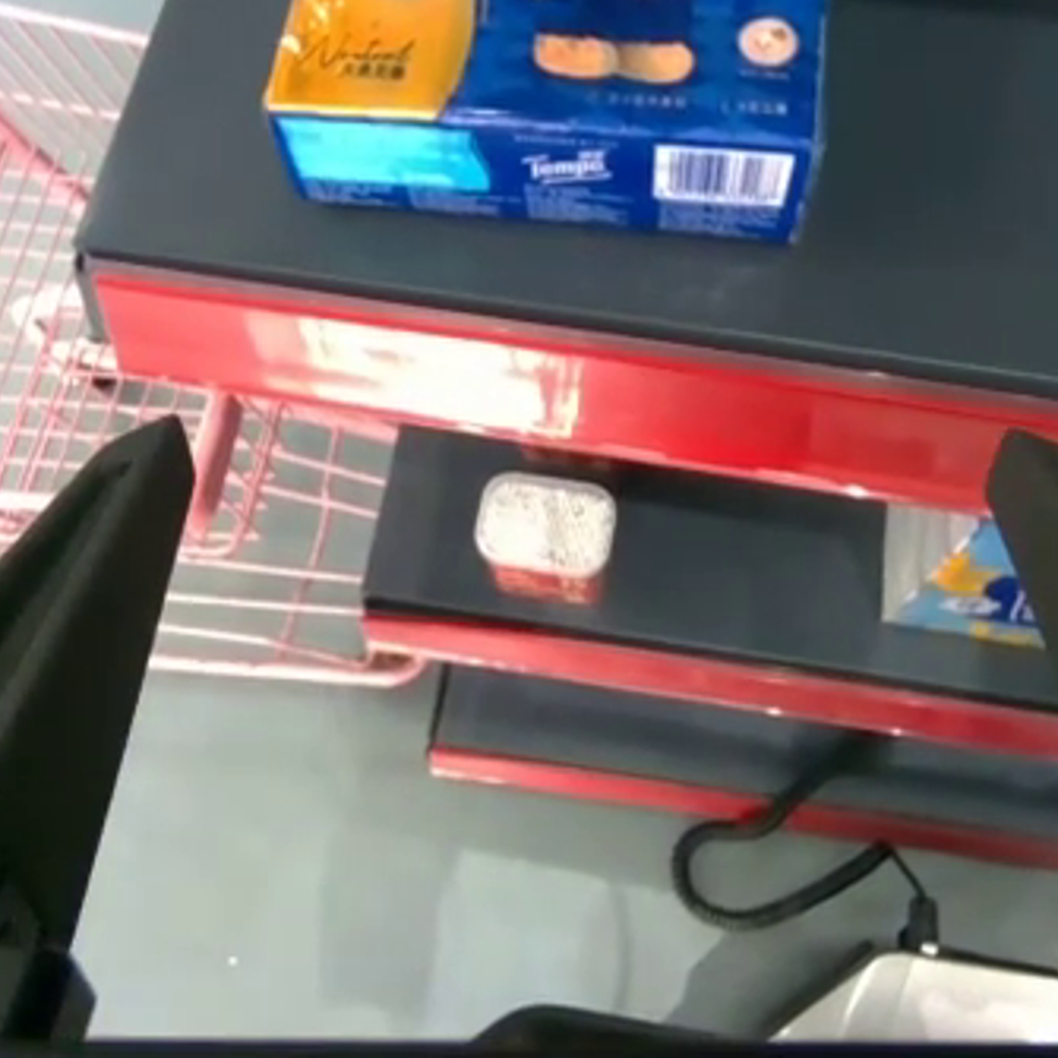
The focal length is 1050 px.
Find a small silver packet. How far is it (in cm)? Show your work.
Location: (544, 532)
Opposite edges: (479, 527), (610, 546)
Size in pixels = √((610 − 479)² + (546 − 527)²) = 132 px
Physical size ≈ 8.6 cm
Depth = focal length × physical size / size in pixels = 1050 × 8.6 / 132 = 68.4 cm
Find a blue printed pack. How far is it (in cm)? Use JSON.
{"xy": [964, 579], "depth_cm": 60.5}
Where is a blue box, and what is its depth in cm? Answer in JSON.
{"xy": [554, 48], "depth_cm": 30.5}
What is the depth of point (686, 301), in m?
0.333
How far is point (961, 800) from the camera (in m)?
1.057
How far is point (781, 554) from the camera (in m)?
0.743
